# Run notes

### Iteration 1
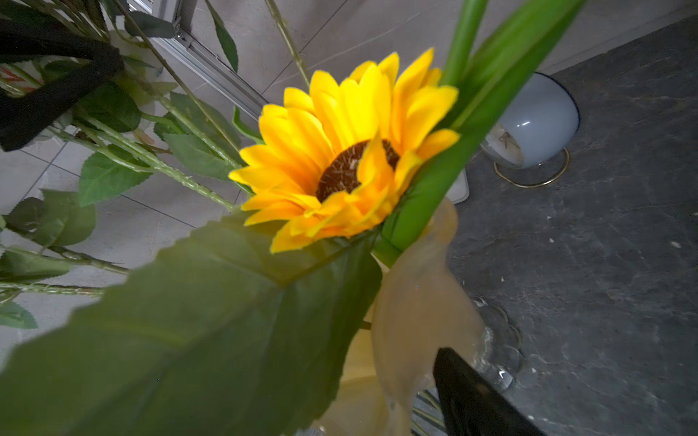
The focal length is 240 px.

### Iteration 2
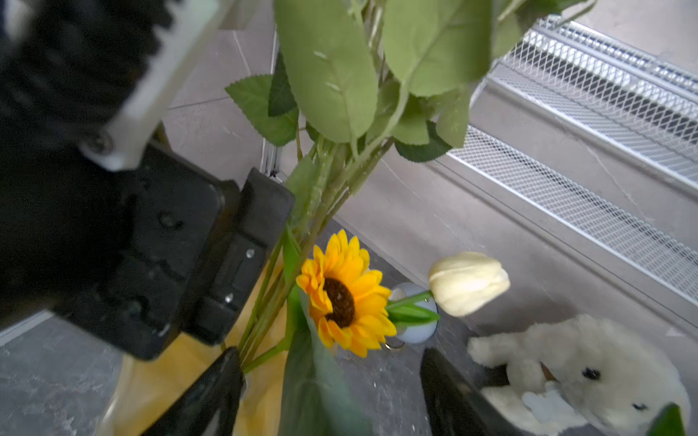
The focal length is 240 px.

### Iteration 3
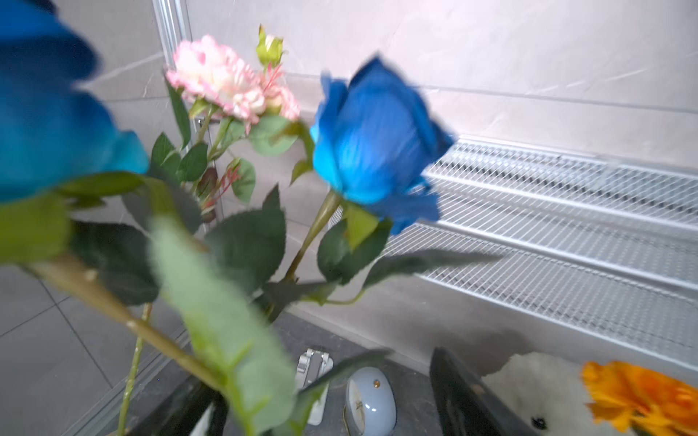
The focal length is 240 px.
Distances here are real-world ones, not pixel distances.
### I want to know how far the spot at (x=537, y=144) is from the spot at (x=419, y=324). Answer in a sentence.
The distance of the spot at (x=537, y=144) from the spot at (x=419, y=324) is about 34.3 cm.

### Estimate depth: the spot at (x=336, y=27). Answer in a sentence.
The estimated depth of the spot at (x=336, y=27) from the camera is 32.7 cm.

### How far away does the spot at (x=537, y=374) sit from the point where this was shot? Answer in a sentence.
From the lens, the spot at (x=537, y=374) is about 28.8 cm away.

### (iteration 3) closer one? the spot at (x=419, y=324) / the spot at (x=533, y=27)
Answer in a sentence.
Of the spot at (x=533, y=27) and the spot at (x=419, y=324), the one nearer the lens is the spot at (x=533, y=27).

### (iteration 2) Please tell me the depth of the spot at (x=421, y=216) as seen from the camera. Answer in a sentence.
Seen from the camera, the spot at (x=421, y=216) lies at a depth of 48.5 cm.

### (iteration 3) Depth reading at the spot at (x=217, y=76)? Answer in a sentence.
From the lens, the spot at (x=217, y=76) is about 20.7 cm away.

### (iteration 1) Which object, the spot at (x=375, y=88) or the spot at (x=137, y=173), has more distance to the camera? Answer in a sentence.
Of the pair the spot at (x=375, y=88) and the spot at (x=137, y=173), the one farther out is the spot at (x=137, y=173).

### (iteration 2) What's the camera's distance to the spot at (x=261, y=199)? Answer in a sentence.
The spot at (x=261, y=199) appears at a camera distance of 9.2 cm.

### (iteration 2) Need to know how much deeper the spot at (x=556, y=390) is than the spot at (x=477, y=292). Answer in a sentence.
The depth of the spot at (x=556, y=390) exceeds that of the spot at (x=477, y=292) by 16.2 cm.

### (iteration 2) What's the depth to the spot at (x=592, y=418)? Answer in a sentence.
Measured from the camera, the spot at (x=592, y=418) is 28.0 cm away.

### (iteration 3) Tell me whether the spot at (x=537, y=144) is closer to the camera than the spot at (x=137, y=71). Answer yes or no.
Yes

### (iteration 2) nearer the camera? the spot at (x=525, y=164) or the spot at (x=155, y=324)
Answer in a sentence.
Of the spot at (x=525, y=164) and the spot at (x=155, y=324), the one in front from the camera's view is the spot at (x=155, y=324).

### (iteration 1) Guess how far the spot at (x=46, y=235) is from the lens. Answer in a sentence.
From where the picture was taken, the spot at (x=46, y=235) is about 15.1 cm away.

